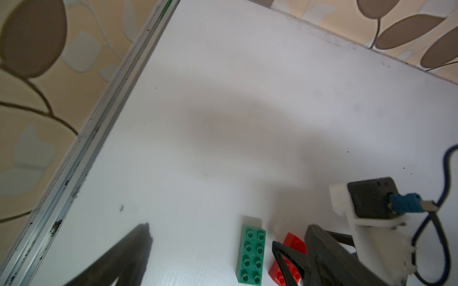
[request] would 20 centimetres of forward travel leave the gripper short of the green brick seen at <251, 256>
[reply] nope
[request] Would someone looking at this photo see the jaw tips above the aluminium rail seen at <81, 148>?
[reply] nope
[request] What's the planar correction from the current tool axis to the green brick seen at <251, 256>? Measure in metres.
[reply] right 0.03 and down 0.14
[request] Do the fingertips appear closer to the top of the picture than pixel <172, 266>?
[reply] yep
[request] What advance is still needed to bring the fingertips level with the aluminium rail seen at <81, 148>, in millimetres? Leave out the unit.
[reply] 170
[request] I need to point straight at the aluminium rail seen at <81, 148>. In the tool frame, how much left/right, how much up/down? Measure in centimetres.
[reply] left 24 and down 4
